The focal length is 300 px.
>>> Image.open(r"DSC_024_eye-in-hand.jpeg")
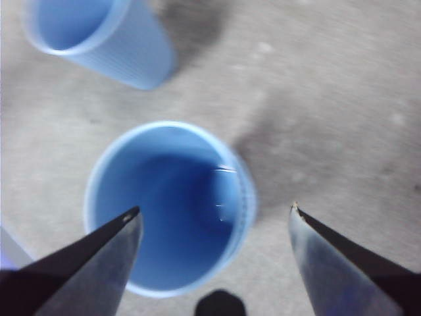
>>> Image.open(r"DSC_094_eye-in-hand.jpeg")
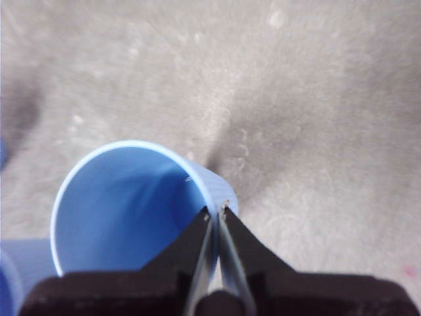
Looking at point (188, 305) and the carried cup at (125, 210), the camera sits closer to point (188, 305).
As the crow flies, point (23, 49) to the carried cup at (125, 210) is twenty-seven centimetres.
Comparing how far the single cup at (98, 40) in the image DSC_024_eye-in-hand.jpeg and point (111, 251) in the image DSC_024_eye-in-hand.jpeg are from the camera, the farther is the single cup at (98, 40) in the image DSC_024_eye-in-hand.jpeg.
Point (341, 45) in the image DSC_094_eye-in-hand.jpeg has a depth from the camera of twenty-six centimetres.
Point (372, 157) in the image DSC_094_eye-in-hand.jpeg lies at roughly twenty-five centimetres from the camera.
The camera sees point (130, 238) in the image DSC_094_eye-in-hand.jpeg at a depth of eighteen centimetres.
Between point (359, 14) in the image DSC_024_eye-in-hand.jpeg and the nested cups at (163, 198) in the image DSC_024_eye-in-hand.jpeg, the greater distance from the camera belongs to point (359, 14) in the image DSC_024_eye-in-hand.jpeg.
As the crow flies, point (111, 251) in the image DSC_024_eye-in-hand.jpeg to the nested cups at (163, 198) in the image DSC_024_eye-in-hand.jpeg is eleven centimetres.
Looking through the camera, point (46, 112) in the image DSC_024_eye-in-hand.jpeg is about thirty-four centimetres away.
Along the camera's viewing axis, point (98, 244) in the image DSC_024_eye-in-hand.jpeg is nine centimetres out.
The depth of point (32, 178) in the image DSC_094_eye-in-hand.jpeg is thirty-one centimetres.
